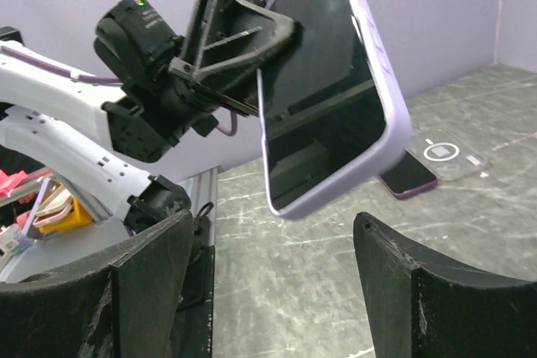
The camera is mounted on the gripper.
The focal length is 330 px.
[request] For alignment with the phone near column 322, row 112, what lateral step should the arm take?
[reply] 0.8 in to the right
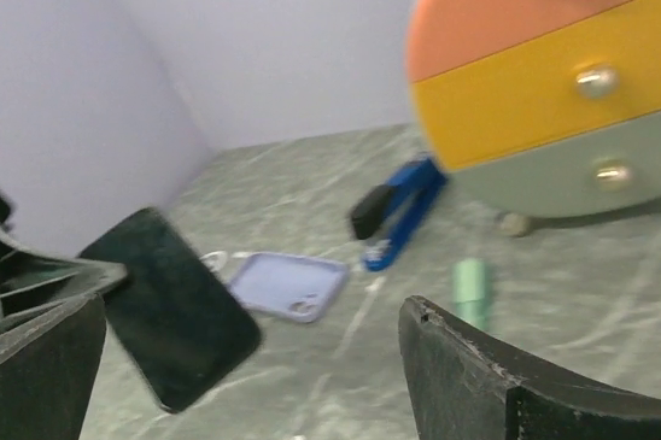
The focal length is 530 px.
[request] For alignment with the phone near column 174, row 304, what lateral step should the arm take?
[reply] 2.1 in to the left
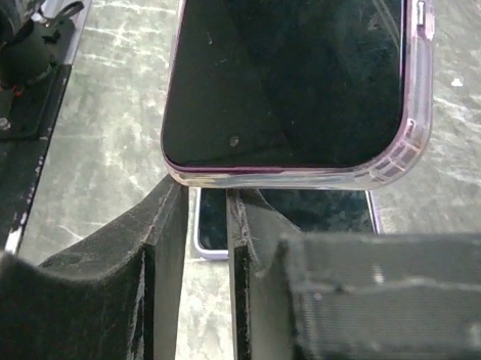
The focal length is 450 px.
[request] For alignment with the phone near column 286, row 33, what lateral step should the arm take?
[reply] 0.8 in to the right
